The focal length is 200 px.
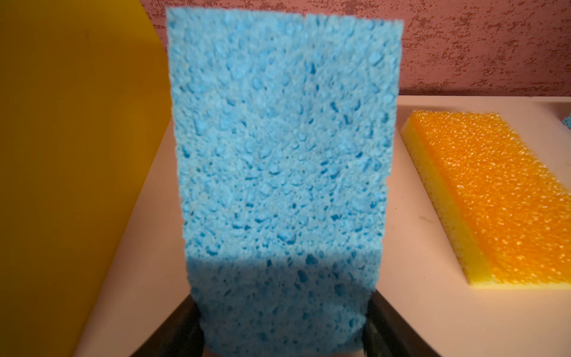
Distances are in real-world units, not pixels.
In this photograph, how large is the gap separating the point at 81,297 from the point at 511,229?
217 millimetres

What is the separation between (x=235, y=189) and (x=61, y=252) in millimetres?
84

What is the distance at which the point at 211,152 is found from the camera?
0.065 meters

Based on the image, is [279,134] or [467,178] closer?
[279,134]

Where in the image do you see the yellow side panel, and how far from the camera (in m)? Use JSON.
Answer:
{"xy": [61, 154], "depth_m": 0.086}

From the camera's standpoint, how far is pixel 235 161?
0.066 m

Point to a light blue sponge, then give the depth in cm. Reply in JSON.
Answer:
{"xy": [278, 154], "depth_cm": 6.4}

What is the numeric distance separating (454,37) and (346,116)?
0.405m

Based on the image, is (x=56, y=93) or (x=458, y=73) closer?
(x=56, y=93)

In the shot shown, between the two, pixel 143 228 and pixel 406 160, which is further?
pixel 406 160

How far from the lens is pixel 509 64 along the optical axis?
0.354 metres

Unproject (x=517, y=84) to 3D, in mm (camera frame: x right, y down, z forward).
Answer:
(449, -167, 384)

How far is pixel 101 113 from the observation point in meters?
0.106

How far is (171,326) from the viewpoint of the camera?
0.068m

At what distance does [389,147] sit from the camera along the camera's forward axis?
6.4cm

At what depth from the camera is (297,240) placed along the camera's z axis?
0.073m

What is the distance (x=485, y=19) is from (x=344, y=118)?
421 mm

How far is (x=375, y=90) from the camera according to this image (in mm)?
61

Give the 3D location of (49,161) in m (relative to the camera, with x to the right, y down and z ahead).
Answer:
(-0.095, -0.006, 0.081)
